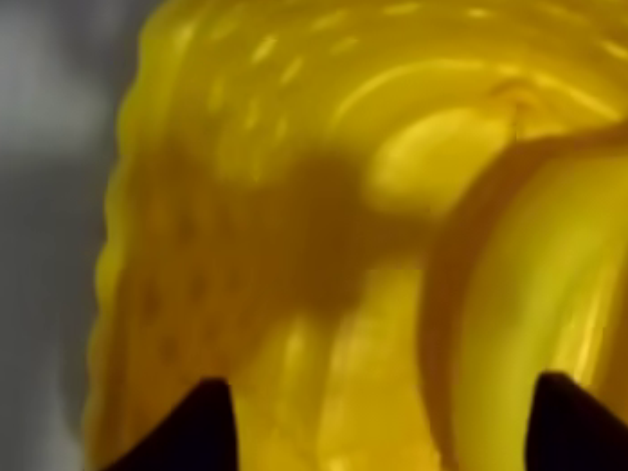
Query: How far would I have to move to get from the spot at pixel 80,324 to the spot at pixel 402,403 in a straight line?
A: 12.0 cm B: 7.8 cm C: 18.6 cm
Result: A
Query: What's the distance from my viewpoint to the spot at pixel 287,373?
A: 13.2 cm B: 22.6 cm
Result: B
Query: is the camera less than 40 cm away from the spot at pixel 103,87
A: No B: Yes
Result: B
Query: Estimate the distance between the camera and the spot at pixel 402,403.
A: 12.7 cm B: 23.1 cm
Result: B
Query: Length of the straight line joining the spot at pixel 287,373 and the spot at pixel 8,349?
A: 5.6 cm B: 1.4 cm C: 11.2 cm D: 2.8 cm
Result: C
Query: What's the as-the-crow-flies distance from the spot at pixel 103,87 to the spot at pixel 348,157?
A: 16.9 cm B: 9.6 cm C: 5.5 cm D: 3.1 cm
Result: B
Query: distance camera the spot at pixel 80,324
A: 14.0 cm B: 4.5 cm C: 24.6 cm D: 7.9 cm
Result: C
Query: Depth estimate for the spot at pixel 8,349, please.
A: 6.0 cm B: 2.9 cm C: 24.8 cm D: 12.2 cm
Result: C
